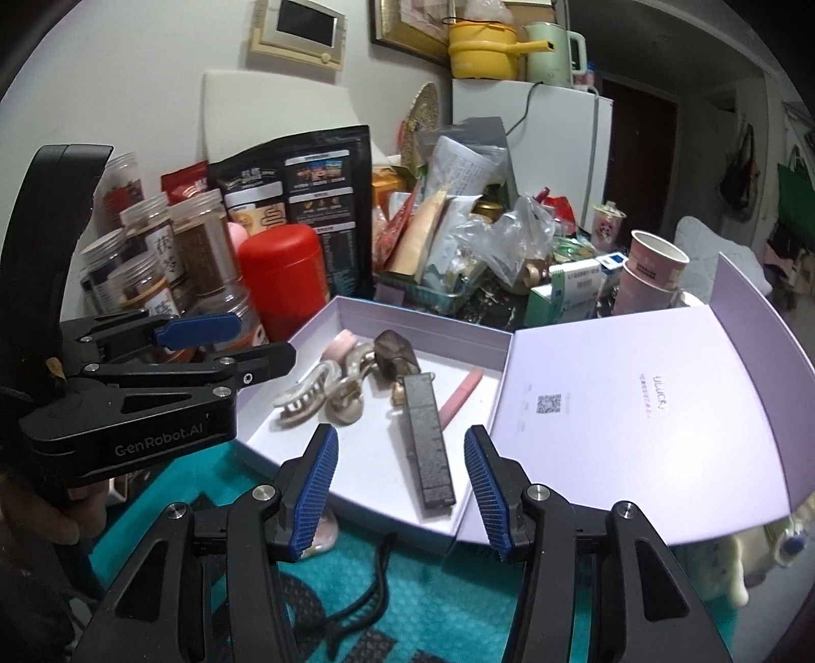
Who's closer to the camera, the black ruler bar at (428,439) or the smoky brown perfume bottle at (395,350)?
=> It's the black ruler bar.
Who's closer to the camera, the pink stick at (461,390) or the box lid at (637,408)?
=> It's the box lid.
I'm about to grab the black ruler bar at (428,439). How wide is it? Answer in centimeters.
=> That'd be about 2.5cm.
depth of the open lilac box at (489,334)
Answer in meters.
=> The camera is 0.329m from the open lilac box at (489,334).
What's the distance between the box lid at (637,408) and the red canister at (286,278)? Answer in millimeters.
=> 343mm
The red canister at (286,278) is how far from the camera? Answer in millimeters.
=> The camera is 317mm from the red canister at (286,278).
